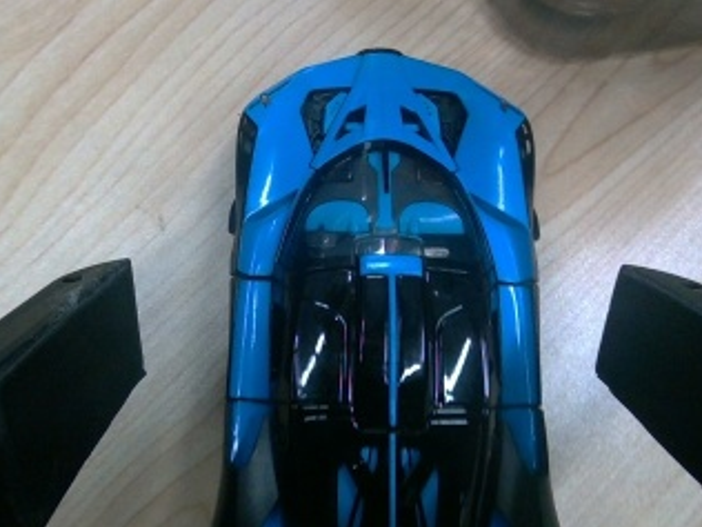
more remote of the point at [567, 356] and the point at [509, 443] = point at [567, 356]
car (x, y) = [387, 321]
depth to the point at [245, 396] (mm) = 93
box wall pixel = not in the image
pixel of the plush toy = not visible
